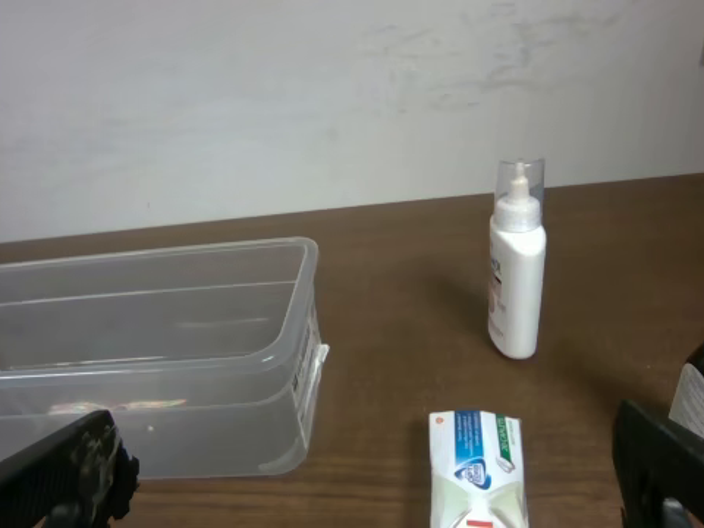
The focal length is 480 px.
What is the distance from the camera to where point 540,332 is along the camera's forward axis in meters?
0.367

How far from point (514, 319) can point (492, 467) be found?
11.8cm

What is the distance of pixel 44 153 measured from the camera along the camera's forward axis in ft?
2.030

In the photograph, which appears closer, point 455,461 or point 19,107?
point 455,461

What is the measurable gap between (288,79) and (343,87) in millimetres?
66

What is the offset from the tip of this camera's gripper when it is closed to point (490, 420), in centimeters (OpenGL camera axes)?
(7.8, -5.2, -16.8)

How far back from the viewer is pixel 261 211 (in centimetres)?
64.2

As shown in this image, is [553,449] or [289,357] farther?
[553,449]

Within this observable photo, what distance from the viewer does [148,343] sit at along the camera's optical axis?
15.58 inches

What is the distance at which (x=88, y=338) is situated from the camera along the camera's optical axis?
39.5cm

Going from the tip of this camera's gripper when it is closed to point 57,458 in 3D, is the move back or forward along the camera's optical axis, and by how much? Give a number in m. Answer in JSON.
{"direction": "back", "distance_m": 0.024}

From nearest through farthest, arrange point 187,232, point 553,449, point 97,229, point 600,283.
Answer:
point 553,449 < point 600,283 < point 187,232 < point 97,229

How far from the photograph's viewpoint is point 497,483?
22.9 cm

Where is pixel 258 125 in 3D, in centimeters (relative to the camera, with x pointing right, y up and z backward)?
(-11.4, 17.1, -58.3)

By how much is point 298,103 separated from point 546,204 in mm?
317

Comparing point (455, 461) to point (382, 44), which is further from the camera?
point (382, 44)

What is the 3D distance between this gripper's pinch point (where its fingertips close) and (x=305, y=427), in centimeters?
21.3

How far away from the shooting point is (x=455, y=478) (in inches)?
9.17

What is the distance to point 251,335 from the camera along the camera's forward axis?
384 mm

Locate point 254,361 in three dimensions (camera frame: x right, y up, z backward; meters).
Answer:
(-0.048, -0.048, -0.236)

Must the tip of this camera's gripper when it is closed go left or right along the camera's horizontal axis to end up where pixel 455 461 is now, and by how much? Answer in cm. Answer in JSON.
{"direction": "right", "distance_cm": 5.4}

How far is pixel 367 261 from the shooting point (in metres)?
0.497

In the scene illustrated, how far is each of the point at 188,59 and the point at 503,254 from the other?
1.454ft

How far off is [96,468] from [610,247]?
48.4 centimetres

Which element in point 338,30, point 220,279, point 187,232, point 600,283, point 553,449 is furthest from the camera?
point 187,232

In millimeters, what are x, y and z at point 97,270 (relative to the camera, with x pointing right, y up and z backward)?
(-198, -5, -366)

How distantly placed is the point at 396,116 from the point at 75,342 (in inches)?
16.26
